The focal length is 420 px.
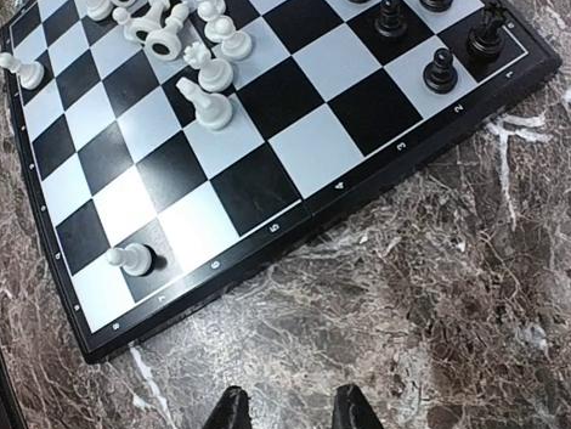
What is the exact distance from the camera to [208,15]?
0.184 meters

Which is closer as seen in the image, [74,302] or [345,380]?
[345,380]

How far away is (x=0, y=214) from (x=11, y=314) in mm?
71

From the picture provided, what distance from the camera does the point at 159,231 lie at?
0.194 m

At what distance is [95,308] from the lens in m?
0.197

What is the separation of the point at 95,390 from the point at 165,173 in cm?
13.1

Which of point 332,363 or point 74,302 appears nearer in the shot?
point 332,363

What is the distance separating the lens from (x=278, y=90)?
0.190 meters

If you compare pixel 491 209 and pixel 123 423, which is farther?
pixel 123 423

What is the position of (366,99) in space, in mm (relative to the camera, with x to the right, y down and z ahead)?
(36, -51, 179)

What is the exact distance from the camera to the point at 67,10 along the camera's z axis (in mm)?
243

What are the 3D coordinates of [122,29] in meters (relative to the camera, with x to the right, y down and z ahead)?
(-0.100, -0.112, 0.224)

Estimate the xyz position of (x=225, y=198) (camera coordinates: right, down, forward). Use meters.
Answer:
(-0.027, -0.007, 0.188)

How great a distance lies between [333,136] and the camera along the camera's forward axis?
18.0 cm

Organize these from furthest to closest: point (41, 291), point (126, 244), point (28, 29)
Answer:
point (28, 29) > point (41, 291) > point (126, 244)

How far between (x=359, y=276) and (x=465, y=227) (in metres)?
0.053

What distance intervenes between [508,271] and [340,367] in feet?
0.285

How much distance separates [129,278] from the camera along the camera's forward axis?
194 millimetres

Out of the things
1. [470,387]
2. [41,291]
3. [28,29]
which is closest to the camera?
[470,387]

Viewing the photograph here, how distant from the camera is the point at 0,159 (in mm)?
258

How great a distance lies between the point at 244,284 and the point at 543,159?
15.5cm

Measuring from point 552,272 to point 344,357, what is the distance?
10.3 centimetres

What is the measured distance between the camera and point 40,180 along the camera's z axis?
0.723 ft
